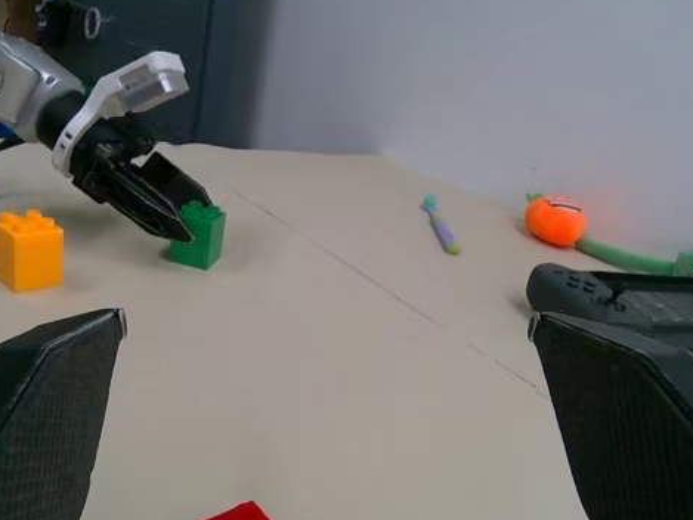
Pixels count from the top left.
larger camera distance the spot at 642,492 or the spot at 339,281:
the spot at 339,281
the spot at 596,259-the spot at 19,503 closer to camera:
the spot at 19,503
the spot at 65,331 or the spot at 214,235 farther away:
the spot at 214,235
